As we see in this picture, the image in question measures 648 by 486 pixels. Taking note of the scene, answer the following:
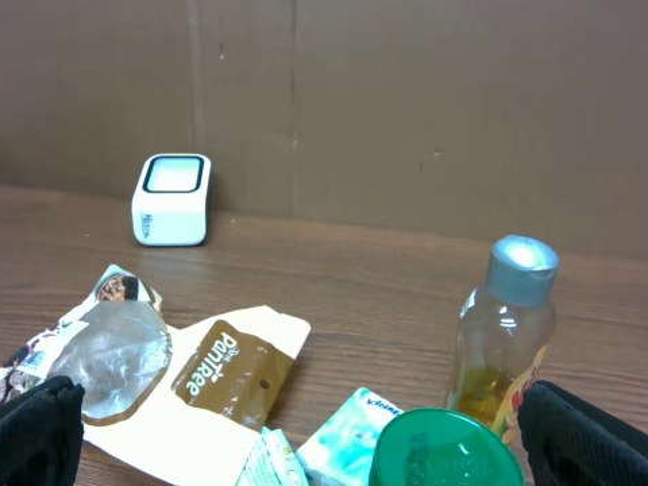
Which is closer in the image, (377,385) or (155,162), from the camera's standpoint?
(377,385)

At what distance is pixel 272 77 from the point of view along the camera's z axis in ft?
1.896

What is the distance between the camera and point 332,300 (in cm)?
46.0

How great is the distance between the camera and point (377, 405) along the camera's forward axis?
29.8cm

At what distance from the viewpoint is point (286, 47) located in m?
0.559

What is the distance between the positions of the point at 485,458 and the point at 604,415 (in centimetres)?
14.4

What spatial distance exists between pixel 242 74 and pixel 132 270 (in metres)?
0.294

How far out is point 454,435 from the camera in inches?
8.27

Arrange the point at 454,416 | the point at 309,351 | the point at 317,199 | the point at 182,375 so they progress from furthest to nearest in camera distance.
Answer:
the point at 317,199
the point at 309,351
the point at 182,375
the point at 454,416

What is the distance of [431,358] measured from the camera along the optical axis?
383mm

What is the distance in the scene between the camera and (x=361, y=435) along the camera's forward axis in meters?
0.276

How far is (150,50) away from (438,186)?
1.434 feet

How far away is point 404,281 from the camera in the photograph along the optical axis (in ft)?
1.648

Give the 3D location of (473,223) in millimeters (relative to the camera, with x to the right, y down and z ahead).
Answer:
(204, -27, 606)

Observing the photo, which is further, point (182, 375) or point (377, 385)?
point (377, 385)

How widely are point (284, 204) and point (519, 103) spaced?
0.337 metres

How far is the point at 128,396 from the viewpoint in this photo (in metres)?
0.274

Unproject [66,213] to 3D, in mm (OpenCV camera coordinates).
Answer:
(-379, -43, 631)

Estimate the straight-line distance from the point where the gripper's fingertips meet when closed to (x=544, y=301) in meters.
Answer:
0.166

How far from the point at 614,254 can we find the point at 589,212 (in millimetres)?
71

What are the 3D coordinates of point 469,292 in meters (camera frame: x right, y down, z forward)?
(0.160, 0.054, 0.488)

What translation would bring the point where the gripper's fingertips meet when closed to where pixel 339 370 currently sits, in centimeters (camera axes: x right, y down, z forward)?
(1.6, 7.2, 27.0)

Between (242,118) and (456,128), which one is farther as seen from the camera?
(242,118)

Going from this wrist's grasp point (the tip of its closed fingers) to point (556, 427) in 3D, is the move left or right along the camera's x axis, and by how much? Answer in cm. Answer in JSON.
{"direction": "right", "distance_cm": 4.7}

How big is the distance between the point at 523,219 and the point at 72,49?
678mm

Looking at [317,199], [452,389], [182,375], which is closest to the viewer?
[452,389]

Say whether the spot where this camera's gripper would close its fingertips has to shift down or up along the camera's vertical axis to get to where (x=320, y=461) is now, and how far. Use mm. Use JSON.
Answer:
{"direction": "down", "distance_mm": 95}
